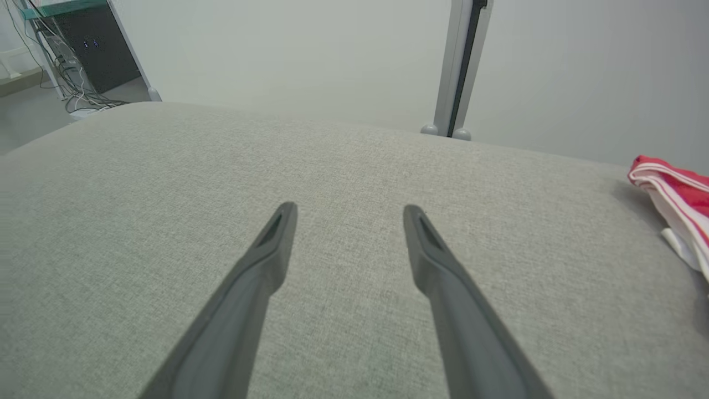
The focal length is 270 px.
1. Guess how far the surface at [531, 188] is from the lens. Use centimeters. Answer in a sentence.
Looking through the camera, the surface at [531, 188] is about 24.4 centimeters away.
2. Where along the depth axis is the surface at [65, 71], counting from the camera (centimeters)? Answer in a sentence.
Looking through the camera, the surface at [65, 71] is about 157.2 centimeters away.
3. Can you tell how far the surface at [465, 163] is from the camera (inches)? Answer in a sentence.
The camera is separated from the surface at [465, 163] by 11.1 inches.
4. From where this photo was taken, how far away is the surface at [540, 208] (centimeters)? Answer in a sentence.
The surface at [540, 208] sits 22.2 centimeters from the camera.
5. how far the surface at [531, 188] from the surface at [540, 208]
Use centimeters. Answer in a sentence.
The straight-line distance between the surface at [531, 188] and the surface at [540, 208] is 2.8 centimeters.
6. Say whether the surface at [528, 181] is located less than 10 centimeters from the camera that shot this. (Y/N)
N
